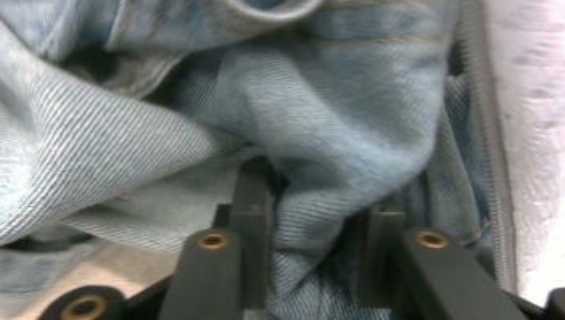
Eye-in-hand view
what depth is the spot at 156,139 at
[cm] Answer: 8.0
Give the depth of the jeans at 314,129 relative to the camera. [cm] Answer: 7.7
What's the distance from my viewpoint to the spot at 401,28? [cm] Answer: 7.2
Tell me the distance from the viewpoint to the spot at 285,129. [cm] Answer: 7.7
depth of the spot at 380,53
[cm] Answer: 7.4
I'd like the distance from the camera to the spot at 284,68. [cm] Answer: 8.0
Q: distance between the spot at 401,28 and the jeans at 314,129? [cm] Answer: 2.7
